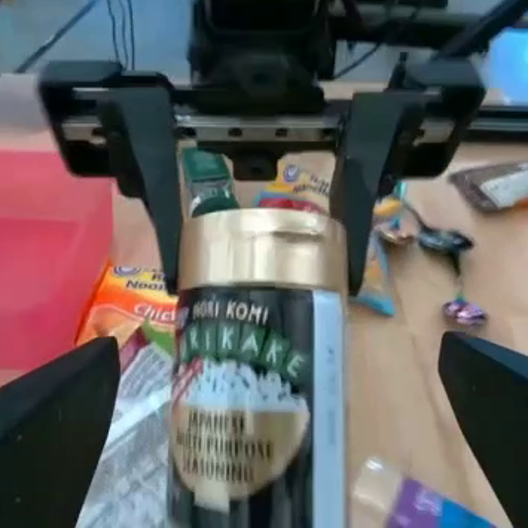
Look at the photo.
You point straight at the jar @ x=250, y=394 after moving 5 mm to the left and 26 mm down.
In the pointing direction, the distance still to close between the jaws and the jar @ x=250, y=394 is 19 mm.
